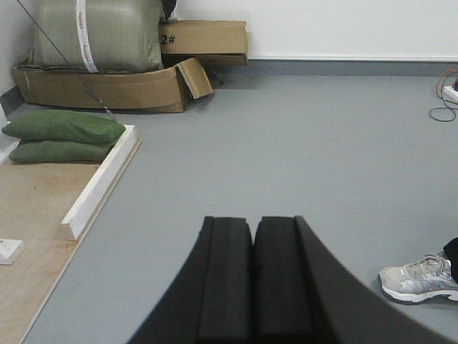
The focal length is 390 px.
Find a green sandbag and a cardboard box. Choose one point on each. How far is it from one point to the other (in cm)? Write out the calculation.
Green sandbag: pixel (40, 125), depth ≈ 166.2 cm
Cardboard box: pixel (219, 43), depth ≈ 218.7 cm
Offset across the image ≈ 85.1 cm
Depth offset = 218.7 - 166.2 = 52.5 cm
Distance = √(offset across the image² + depth offset²) = √(85.1² + 52.5²) = 100.0 cm
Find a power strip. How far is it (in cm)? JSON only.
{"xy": [449, 94], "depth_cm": 224.7}
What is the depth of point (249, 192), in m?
1.555
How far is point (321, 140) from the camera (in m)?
1.876
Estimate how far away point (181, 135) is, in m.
1.938
